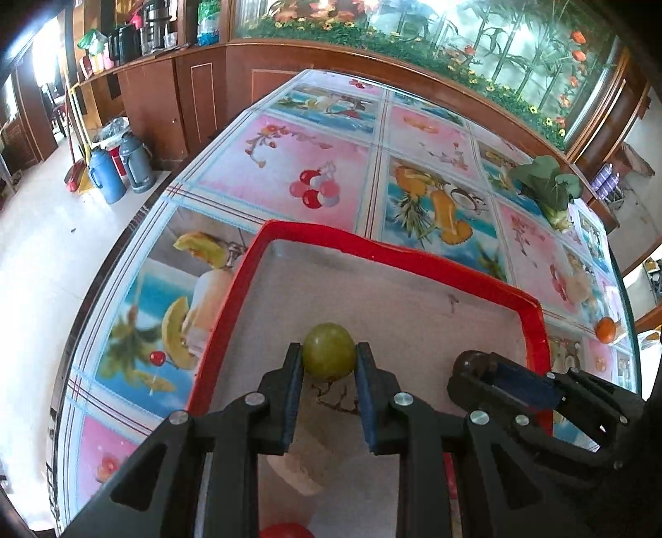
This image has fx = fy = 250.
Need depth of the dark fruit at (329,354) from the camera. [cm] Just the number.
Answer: 10.7
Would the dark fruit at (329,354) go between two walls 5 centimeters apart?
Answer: yes
